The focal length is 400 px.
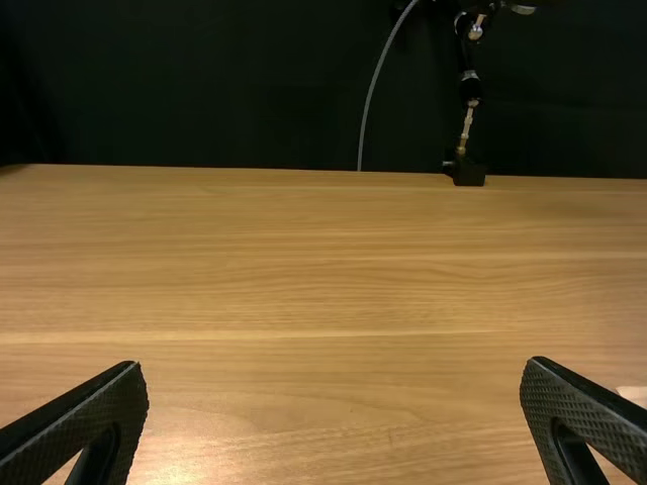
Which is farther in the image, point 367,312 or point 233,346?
point 367,312

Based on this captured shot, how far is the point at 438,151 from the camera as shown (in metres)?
0.716

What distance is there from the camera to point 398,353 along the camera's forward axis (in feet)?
0.978

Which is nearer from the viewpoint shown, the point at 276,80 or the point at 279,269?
the point at 279,269

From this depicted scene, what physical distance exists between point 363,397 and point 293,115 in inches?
20.70

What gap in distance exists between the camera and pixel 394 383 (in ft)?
0.897

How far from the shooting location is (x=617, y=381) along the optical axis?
0.935 ft

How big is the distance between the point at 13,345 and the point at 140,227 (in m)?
0.175

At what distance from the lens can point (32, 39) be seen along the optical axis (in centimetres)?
59.0

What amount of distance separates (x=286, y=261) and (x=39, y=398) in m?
0.219

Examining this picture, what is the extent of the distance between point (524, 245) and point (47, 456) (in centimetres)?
47.6

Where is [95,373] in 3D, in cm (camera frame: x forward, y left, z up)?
(26.6, 15.7, -9.0)

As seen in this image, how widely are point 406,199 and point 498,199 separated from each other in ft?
0.450

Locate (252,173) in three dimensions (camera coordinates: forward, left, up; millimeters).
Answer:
(583, 110, 99)

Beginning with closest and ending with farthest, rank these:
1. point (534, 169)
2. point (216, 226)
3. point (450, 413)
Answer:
1. point (450, 413)
2. point (216, 226)
3. point (534, 169)

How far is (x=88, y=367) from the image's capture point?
269mm

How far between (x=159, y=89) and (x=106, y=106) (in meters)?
0.094

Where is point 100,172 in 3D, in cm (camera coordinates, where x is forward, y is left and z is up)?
(55.3, 31.9, 9.6)

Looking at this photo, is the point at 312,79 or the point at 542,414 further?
the point at 312,79

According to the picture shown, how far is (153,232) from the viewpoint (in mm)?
424

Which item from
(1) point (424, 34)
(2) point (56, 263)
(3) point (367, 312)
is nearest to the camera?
(3) point (367, 312)

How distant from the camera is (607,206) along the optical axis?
560mm

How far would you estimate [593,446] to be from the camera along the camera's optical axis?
6.0 cm
